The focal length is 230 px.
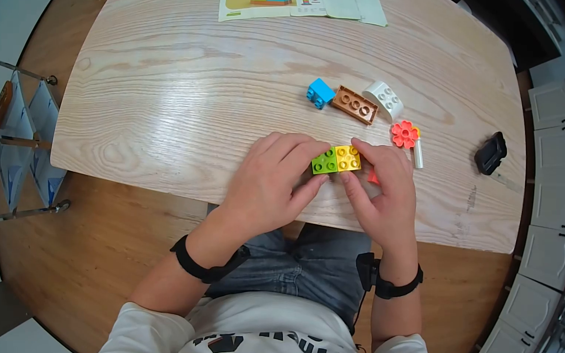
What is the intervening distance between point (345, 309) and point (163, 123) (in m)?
0.489

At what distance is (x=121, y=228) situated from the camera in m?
1.021

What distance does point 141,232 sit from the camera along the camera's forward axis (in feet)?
3.395

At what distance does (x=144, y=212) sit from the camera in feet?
3.339

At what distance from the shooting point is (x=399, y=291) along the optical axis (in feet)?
0.899

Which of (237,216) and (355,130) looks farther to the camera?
(355,130)

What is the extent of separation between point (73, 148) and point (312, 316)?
52.8 cm

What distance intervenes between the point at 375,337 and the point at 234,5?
2.093ft

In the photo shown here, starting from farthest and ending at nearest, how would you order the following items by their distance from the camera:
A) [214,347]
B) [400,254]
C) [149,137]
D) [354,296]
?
[354,296], [149,137], [400,254], [214,347]

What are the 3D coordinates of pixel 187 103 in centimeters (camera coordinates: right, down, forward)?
(-13.7, -11.0, 30.2)

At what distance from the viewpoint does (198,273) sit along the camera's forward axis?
259 mm

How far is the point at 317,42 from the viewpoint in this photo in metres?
0.307

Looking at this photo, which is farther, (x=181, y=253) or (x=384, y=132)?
(x=384, y=132)

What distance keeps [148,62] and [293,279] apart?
1.622 feet

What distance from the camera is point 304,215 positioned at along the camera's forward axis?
30.3cm

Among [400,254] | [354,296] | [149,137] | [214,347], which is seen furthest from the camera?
[354,296]

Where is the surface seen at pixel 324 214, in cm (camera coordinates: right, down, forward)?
(5.7, 5.1, 30.3)

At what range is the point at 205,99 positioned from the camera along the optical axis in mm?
303

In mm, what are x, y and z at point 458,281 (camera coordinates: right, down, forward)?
(1165, 631, 1026)

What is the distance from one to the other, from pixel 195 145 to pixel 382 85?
283mm

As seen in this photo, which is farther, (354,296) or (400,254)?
(354,296)

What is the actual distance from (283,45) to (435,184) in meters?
0.319

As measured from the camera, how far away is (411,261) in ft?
0.839
